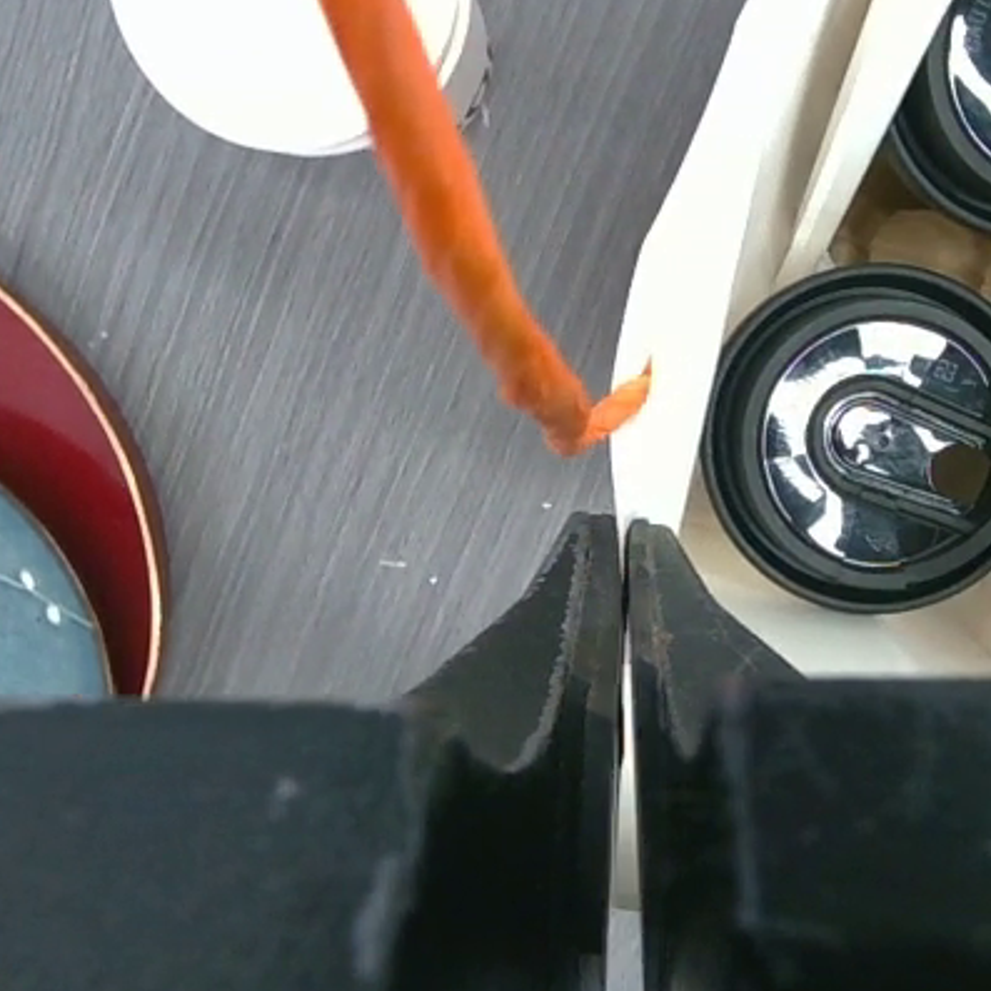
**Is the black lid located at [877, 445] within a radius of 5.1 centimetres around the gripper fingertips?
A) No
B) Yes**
A

